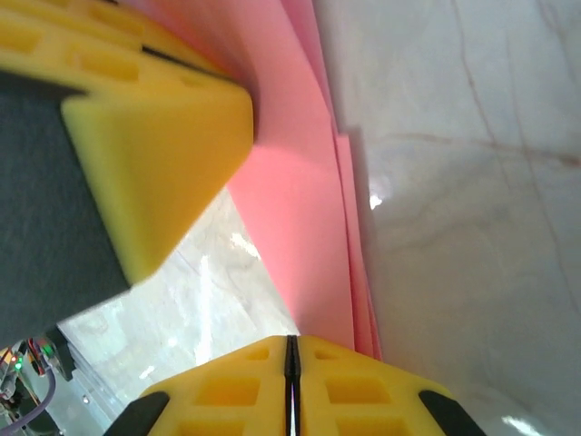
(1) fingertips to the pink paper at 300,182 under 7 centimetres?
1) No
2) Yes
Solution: 2
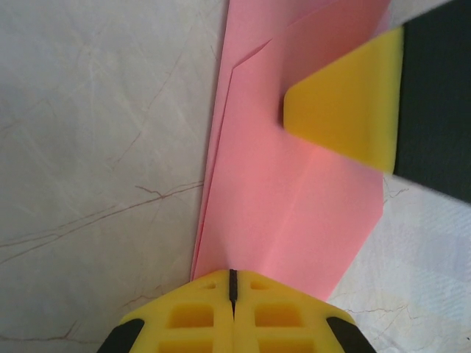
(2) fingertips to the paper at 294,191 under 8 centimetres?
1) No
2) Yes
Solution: 2
